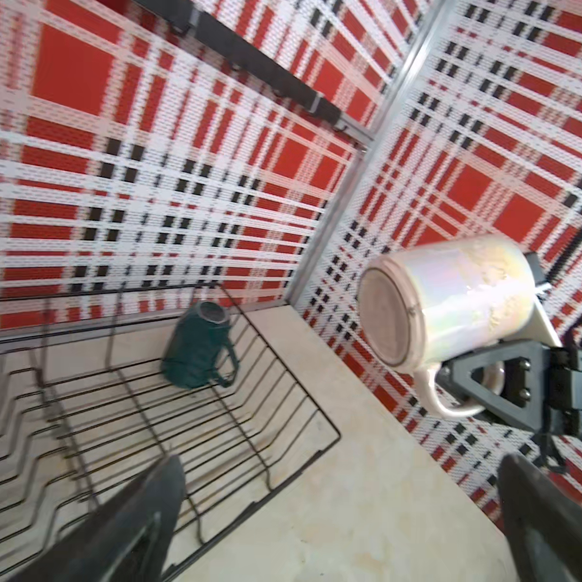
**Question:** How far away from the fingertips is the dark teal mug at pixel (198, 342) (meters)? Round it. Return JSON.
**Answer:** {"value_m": 0.43}

